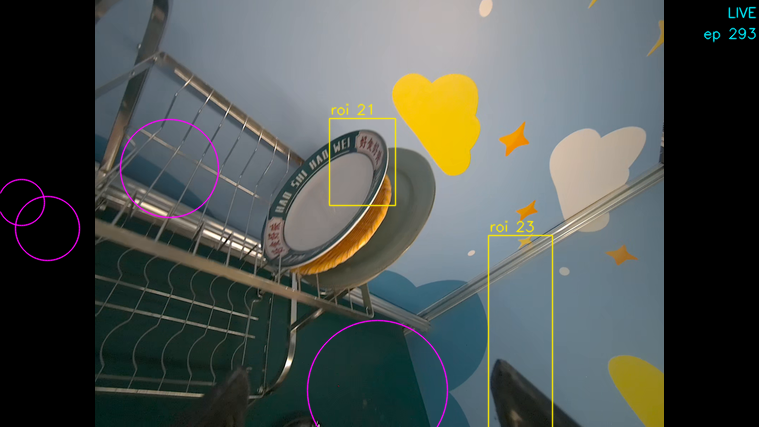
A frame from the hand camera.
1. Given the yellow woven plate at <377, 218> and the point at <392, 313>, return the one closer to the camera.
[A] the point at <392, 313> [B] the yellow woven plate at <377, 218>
[B]
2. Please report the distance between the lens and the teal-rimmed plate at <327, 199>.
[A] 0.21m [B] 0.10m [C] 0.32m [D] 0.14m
[C]
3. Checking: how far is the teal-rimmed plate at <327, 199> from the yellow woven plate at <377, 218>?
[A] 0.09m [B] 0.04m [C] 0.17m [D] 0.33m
[A]
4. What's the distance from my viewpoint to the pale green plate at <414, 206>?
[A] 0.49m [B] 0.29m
[B]
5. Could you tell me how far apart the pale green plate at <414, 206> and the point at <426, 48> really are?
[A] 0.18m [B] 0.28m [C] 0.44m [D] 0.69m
[B]
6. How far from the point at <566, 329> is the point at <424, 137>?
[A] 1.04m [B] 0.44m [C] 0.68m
[C]
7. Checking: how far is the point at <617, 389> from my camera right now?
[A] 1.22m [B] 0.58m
[B]
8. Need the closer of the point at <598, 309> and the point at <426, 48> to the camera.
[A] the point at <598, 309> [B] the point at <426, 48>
[B]
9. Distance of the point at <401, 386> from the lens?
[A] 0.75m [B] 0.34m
[A]
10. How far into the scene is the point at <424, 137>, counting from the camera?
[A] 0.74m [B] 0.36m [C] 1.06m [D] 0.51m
[D]
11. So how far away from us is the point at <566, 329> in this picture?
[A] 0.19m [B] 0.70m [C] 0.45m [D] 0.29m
[B]
